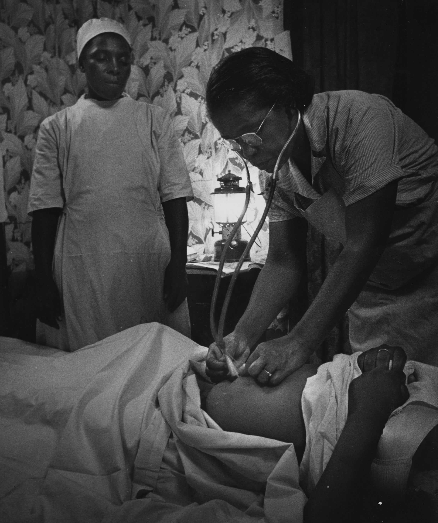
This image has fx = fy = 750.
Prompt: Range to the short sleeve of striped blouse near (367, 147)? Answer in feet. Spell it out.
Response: six feet

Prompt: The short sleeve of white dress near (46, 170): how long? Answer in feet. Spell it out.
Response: one foot

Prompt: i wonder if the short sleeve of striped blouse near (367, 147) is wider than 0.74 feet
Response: nope

